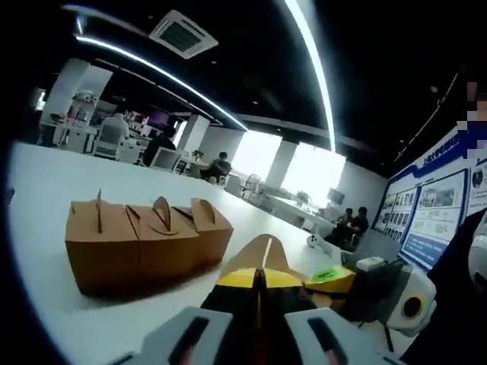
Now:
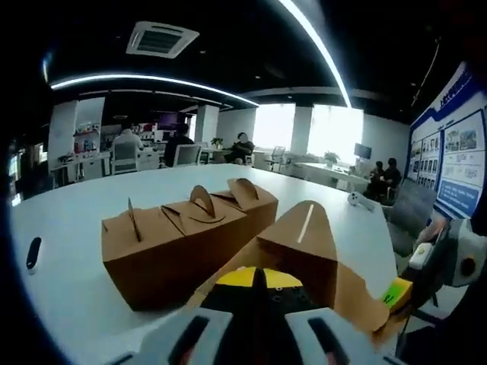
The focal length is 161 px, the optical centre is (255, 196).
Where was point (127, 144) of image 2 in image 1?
[115, 129]
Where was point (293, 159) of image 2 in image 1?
[265, 190]
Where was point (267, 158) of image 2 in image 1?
[241, 183]
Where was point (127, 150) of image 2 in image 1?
[113, 134]
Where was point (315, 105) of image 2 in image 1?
[301, 143]
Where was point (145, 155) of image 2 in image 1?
[128, 146]
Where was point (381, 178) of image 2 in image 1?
[348, 224]
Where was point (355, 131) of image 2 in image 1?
[333, 175]
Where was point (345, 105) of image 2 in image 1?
[329, 149]
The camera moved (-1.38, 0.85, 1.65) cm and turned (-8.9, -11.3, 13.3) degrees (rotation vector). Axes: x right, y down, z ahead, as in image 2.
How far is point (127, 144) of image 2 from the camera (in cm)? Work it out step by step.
Match in image 1: (115, 129)
Lens distortion: too large to triangulate
Depth ~ 177.0 cm
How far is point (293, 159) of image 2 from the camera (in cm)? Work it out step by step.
Match in image 1: (265, 190)
Lens distortion: small
With the camera's turn undone = (265, 190) rotated by (8.9, 11.3, -13.3) degrees = (293, 158)
Disparity in y = 158 - 159 = -1 px, too small to triangulate
Depth ~ 430.2 cm
